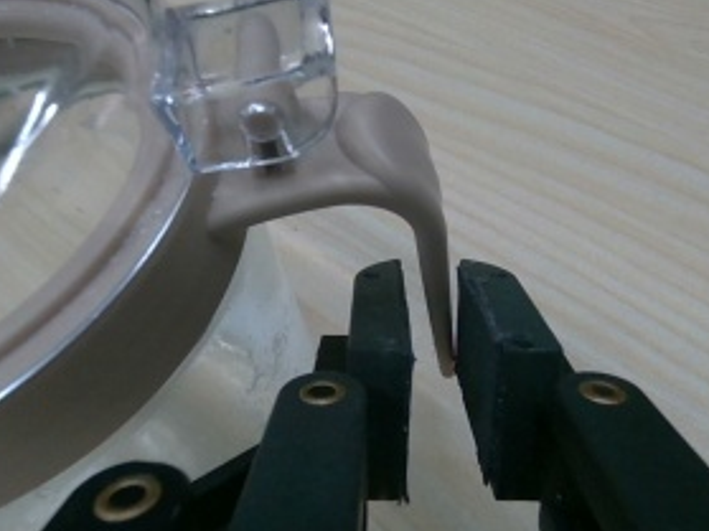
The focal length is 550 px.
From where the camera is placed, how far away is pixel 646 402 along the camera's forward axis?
0.066 m

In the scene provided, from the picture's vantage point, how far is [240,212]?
86mm

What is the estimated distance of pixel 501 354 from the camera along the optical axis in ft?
0.237

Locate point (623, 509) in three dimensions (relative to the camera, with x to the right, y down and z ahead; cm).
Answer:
(2.6, 2.3, 5.1)

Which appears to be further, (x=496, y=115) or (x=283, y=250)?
(x=496, y=115)

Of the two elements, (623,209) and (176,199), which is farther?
(623,209)

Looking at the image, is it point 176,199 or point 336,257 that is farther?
point 336,257

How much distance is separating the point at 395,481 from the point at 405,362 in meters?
0.017

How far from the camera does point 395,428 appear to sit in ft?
0.245

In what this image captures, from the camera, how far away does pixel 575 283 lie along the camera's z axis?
0.500 ft

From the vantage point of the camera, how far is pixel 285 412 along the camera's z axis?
6.5cm

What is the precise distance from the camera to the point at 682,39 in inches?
8.15

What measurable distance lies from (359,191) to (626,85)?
6.22 inches

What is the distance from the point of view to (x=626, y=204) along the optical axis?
0.166 metres

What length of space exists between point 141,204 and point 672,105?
0.183 m

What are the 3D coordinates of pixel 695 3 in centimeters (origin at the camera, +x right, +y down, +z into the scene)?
(14.0, -10.8, 21.9)

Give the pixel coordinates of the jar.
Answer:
(8, 257)

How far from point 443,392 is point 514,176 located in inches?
3.07
